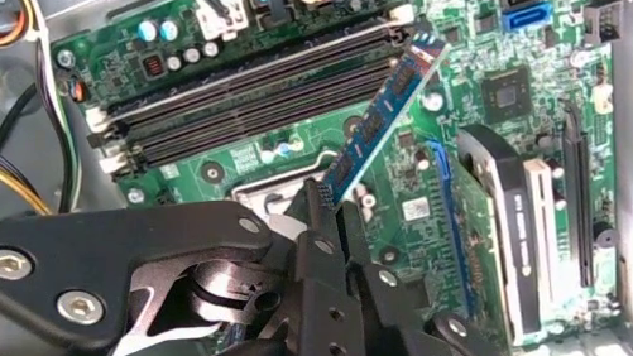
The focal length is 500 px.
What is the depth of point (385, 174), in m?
0.256
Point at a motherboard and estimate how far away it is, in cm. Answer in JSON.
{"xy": [485, 200], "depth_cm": 18.6}
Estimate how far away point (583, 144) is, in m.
0.234
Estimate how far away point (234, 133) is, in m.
0.241
